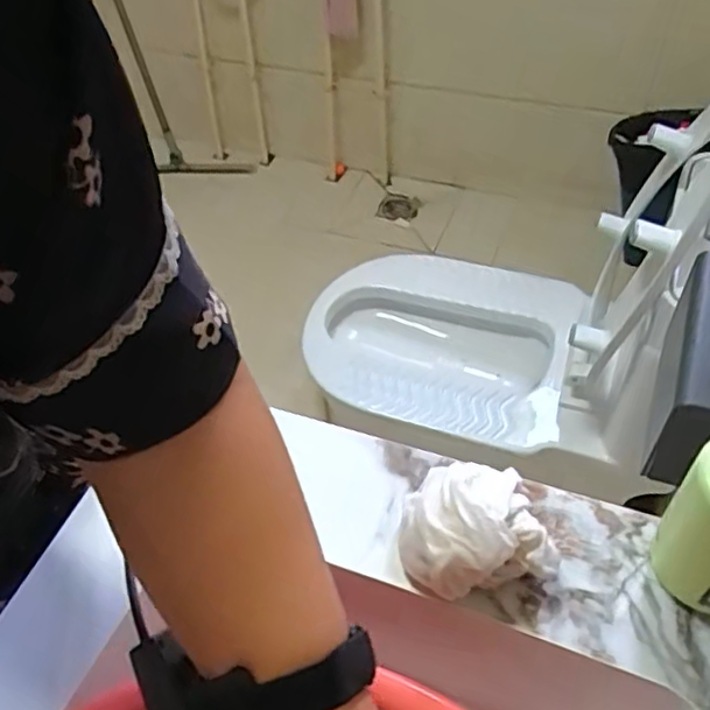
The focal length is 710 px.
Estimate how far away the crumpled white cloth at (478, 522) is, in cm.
41.4
